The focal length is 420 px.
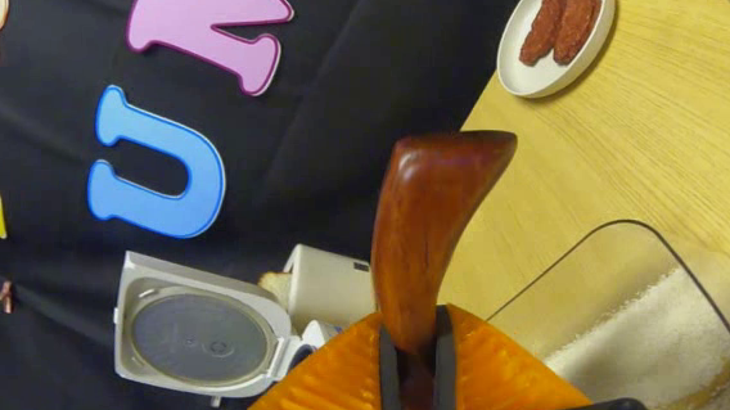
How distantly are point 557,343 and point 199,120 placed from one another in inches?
26.73

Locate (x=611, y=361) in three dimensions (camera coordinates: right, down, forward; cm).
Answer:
(16.6, 13.8, 23.7)

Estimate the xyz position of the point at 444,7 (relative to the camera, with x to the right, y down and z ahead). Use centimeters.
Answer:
(12.5, -36.3, 58.8)

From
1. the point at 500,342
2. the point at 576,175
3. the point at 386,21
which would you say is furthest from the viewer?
the point at 386,21

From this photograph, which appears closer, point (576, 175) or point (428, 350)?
point (428, 350)

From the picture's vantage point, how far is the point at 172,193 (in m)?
0.784

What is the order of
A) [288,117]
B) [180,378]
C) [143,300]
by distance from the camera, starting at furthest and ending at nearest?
[288,117] > [180,378] > [143,300]

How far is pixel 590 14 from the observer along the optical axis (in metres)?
0.337

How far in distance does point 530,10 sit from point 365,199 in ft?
1.631

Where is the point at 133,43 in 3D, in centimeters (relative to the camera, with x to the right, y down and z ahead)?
(-43.1, -29.9, 60.2)

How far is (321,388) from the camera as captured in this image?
0.099m

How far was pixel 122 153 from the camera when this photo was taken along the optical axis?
0.729 meters

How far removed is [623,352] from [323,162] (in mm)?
622

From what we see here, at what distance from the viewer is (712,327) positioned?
0.558ft

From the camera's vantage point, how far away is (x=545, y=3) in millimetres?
417

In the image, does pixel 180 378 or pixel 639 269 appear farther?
pixel 180 378

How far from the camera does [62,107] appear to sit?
663 mm

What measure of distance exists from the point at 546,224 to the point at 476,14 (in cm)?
44.1

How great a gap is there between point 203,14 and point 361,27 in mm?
275

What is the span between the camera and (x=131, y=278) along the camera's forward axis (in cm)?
44.3

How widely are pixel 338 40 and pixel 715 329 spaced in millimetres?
654

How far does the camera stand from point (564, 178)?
1.190 feet

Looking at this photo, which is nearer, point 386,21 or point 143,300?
point 143,300
